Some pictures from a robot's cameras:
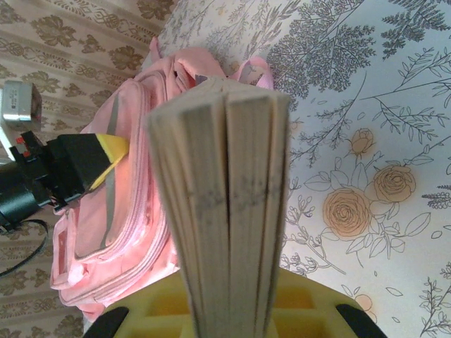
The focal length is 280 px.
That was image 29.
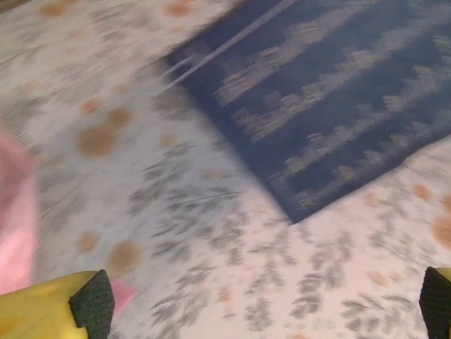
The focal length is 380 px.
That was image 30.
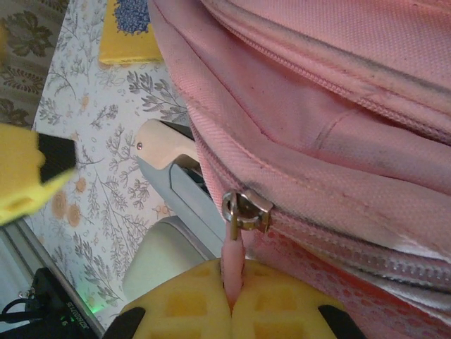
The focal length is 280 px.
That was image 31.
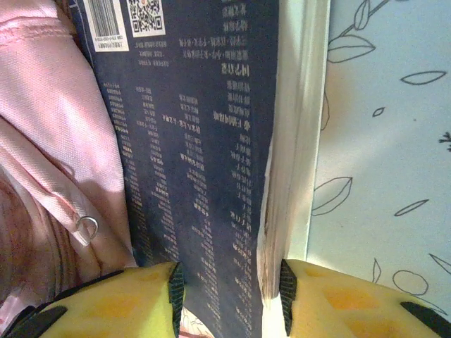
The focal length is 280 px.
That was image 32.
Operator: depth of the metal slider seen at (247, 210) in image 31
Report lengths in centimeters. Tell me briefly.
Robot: The camera is 9.0 cm from the metal slider seen at (247, 210) in image 31.
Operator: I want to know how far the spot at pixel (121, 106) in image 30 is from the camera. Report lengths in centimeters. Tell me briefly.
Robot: About 46.4 cm from the camera.
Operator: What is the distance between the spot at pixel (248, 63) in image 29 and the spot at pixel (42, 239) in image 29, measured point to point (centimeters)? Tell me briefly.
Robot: About 80.1 cm, straight-line.
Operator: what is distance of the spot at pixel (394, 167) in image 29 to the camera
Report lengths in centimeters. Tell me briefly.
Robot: Maybe 19.1 cm.
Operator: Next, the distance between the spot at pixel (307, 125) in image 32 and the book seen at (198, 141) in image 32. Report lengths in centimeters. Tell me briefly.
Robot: Roughly 3.6 cm in a straight line.
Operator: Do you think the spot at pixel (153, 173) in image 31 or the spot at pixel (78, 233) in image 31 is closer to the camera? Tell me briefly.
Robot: The closer one is the spot at pixel (153, 173) in image 31.
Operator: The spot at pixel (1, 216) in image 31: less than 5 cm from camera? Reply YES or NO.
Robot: NO.
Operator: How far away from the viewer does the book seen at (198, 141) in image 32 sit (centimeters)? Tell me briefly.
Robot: Depth: 9.3 cm.
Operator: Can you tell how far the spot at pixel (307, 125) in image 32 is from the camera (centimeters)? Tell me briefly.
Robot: I'd estimate 7.6 cm.
